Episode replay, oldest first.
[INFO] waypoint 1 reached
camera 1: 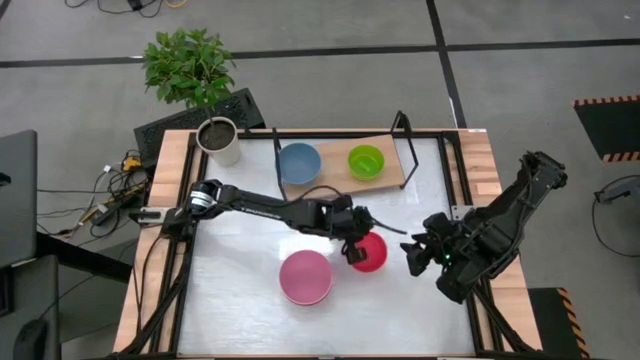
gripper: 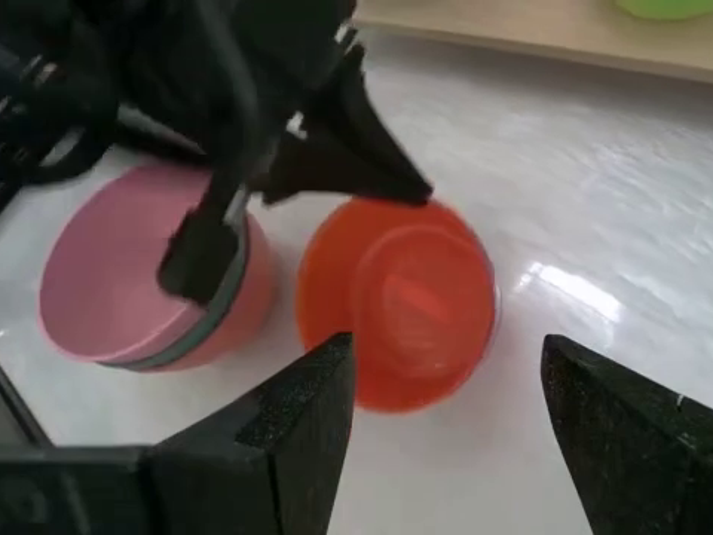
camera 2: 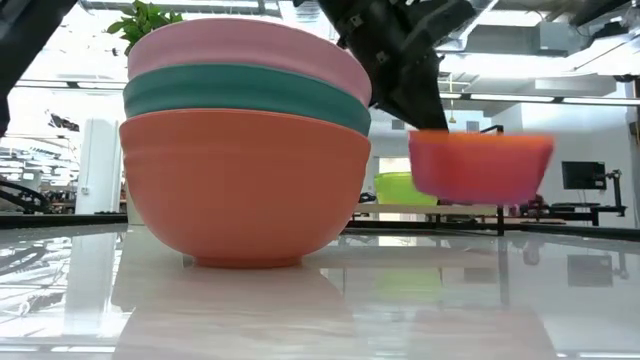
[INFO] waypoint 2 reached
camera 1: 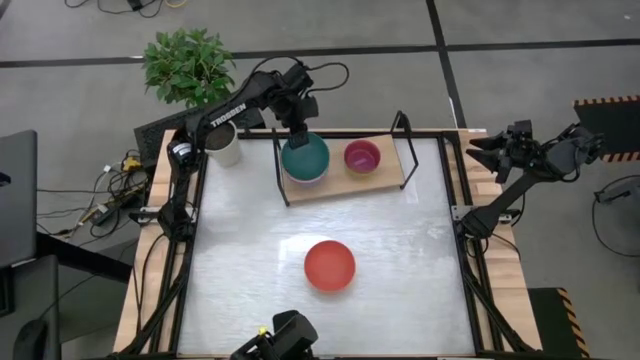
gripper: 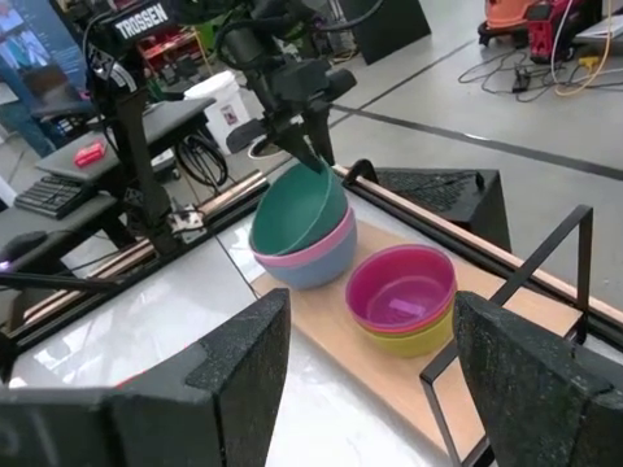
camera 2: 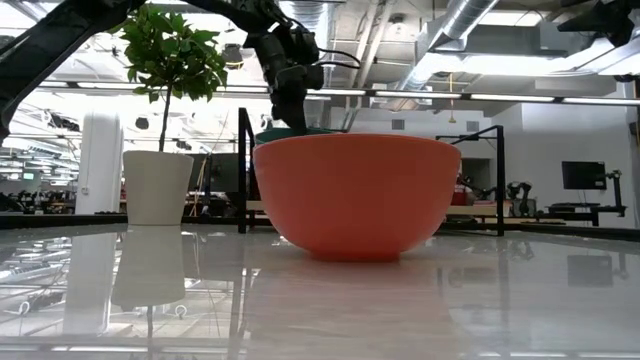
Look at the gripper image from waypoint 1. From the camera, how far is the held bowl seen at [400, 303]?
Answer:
Roughly 321 mm from the viewpoint.
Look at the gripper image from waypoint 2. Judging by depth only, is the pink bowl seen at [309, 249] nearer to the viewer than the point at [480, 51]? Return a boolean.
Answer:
true
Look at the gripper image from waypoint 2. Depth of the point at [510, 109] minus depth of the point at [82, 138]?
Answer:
1163 mm farther.
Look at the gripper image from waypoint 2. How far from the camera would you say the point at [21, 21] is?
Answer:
Estimated at 1141 mm.
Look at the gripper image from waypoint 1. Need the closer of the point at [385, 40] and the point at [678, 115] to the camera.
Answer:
The point at [678, 115] sits closer.
